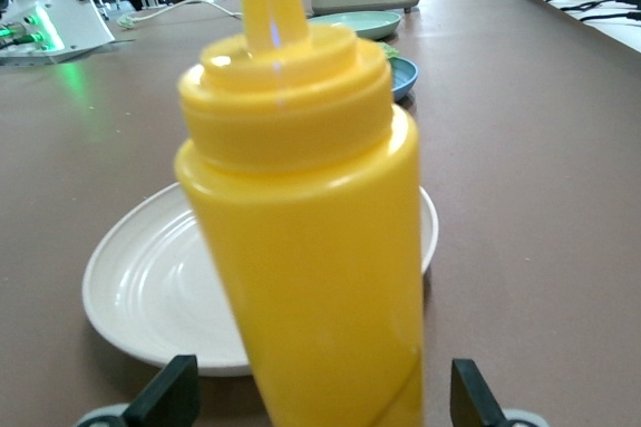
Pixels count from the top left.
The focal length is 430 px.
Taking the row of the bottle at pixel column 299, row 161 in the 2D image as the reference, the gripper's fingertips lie below it.
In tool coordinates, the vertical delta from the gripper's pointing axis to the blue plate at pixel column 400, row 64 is 0.195 m up.
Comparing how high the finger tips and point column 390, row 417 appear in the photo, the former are higher.
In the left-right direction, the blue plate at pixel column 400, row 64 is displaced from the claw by 0.068 m to the right.
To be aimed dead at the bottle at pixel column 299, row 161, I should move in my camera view up.
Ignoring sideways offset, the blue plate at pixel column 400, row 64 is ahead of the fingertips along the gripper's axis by 0.389 m.
